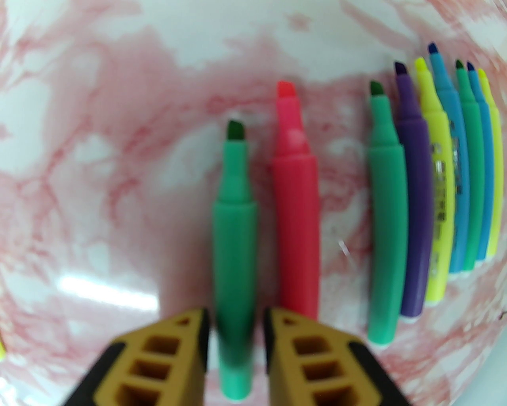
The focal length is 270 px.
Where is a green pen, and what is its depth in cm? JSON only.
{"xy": [235, 209], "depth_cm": 8.1}
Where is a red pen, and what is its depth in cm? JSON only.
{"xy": [294, 164], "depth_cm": 8.2}
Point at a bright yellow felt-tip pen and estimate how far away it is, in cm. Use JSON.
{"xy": [437, 120], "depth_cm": 8.3}
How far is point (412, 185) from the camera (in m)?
0.09
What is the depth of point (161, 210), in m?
0.09
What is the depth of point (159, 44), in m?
0.08
